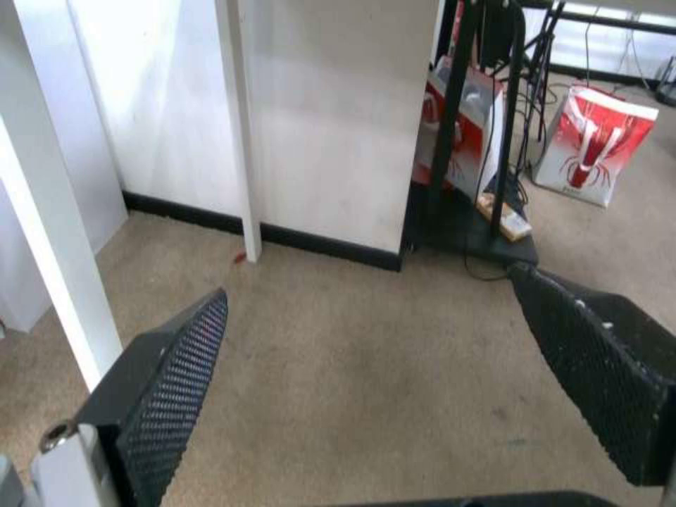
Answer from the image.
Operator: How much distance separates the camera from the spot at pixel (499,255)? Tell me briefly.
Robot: The depth of the spot at pixel (499,255) is 40.1 inches.
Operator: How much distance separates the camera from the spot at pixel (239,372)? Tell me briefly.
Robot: The depth of the spot at pixel (239,372) is 31.0 inches.
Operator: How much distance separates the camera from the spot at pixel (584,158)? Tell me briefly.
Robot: The depth of the spot at pixel (584,158) is 51.6 inches.
